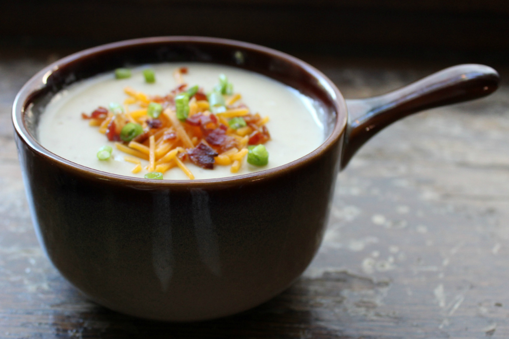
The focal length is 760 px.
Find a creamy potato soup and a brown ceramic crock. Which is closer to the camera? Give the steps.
Creamy potato soup: pixel (127, 99), depth ≈ 32.6 cm
Brown ceramic crock: pixel (212, 214), depth ≈ 24.6 cm
Comparison: 24.6 < 32.6
Answer: brown ceramic crock
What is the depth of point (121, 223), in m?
0.248
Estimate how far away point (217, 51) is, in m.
0.355
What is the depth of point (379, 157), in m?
0.425
